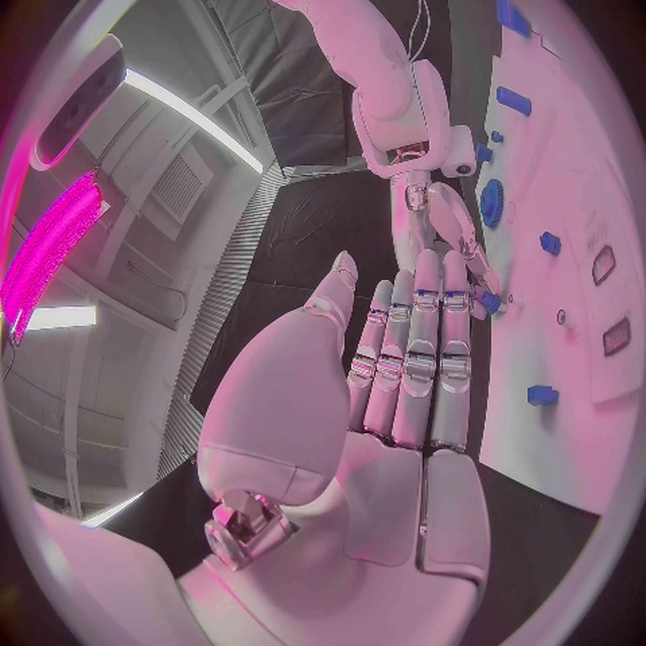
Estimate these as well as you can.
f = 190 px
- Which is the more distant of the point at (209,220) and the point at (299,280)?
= point at (209,220)
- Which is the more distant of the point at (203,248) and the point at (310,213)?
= point at (203,248)
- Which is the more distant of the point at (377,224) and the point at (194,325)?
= point at (194,325)
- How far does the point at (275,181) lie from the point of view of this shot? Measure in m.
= 1.52
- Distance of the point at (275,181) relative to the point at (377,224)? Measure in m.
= 1.22
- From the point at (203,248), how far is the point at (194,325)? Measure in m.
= 0.67
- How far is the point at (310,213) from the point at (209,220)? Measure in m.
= 1.34
